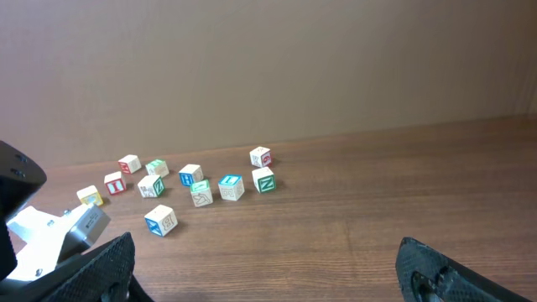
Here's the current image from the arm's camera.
Question: Could you tell me how far to the left or right the pale wooden letter cube seen at [200, 189] is from the fingers? No need to be exact. Tell me briefly.
Answer: Around 11 cm left.

Question: Would the hand remain short of the green-lettered cube seen at [263, 175] following a 14 cm forward move along its axis? (yes/no)
Answer: Yes.

Question: Along the gripper's pointing direction, how far is the fingertip plane from the pale wooden letter cube seen at [200, 189]? No need to be exact. Tell me briefly.
Answer: Roughly 30 cm ahead of the tips.

